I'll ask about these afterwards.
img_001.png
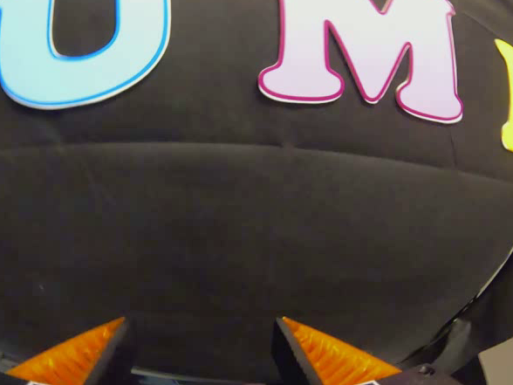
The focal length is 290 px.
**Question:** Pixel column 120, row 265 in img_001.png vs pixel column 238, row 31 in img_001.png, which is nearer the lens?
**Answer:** pixel column 238, row 31 in img_001.png

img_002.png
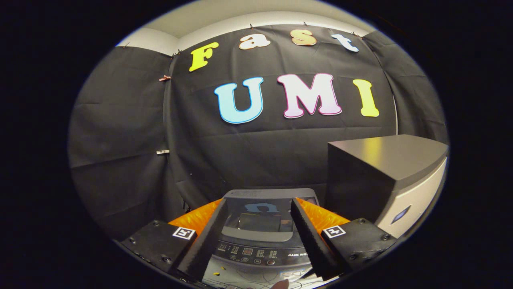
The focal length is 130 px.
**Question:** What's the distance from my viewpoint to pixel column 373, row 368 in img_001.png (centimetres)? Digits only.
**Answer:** 8.8

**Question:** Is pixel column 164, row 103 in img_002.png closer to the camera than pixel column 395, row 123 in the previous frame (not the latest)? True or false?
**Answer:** False.

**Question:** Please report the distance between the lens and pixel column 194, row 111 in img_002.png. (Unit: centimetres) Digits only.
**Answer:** 81.1

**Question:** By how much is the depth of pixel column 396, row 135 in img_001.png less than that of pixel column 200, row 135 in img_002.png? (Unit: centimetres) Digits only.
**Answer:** 44.4

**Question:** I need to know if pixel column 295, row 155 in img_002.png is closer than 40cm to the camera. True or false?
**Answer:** False.

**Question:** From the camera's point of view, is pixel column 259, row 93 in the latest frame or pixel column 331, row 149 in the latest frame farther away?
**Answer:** pixel column 259, row 93 in the latest frame

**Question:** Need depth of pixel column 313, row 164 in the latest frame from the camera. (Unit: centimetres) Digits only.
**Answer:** 71.0

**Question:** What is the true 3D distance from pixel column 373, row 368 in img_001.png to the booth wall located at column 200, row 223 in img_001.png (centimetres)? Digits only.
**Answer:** 35.8

